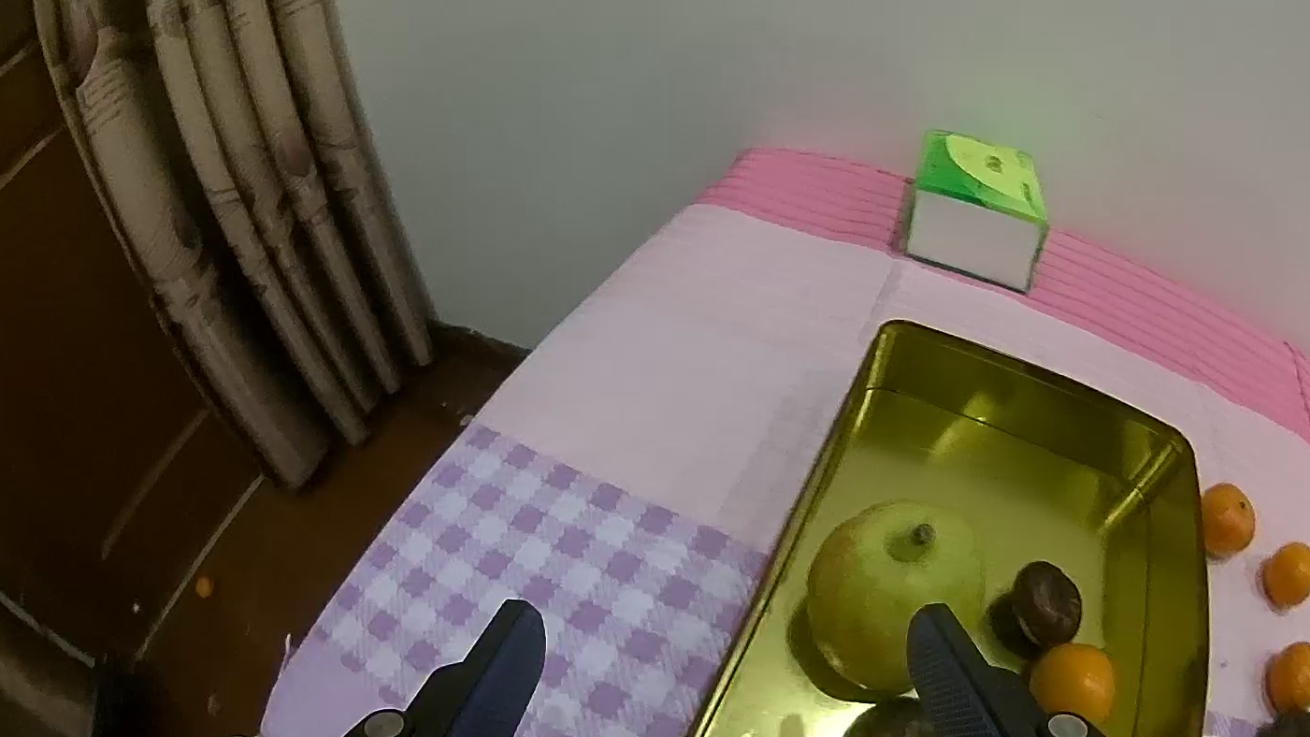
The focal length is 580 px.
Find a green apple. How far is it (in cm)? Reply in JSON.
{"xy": [895, 594], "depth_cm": 16.6}
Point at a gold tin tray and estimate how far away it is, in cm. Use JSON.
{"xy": [1180, 570], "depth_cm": 19.3}
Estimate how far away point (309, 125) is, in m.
0.60
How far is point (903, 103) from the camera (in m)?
0.41
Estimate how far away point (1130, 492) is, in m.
0.25
